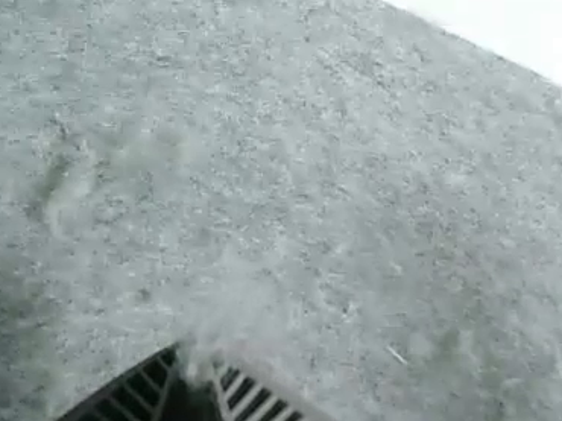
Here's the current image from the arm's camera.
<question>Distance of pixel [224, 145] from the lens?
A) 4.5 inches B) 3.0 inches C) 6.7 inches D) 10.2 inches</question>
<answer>D) 10.2 inches</answer>
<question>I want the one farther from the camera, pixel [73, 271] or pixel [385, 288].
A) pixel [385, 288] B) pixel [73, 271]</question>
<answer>A) pixel [385, 288]</answer>
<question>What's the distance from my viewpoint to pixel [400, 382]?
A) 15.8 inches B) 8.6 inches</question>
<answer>B) 8.6 inches</answer>
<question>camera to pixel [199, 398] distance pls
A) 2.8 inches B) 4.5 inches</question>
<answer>B) 4.5 inches</answer>
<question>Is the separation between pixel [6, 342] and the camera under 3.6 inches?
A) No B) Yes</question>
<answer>A) No</answer>
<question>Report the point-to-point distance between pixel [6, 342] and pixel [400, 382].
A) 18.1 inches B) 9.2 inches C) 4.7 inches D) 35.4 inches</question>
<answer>C) 4.7 inches</answer>
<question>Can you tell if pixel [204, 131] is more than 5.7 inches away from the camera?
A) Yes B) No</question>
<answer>A) Yes</answer>
